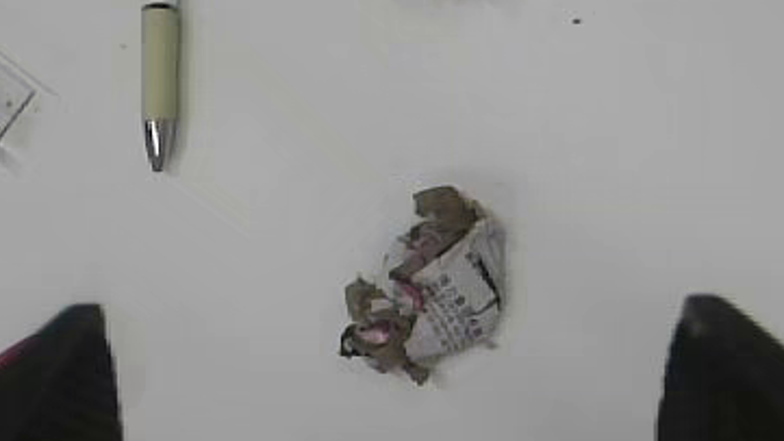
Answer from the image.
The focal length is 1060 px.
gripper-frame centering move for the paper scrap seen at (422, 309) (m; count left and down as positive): -0.013, 0.100
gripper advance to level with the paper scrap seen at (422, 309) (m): 0.147
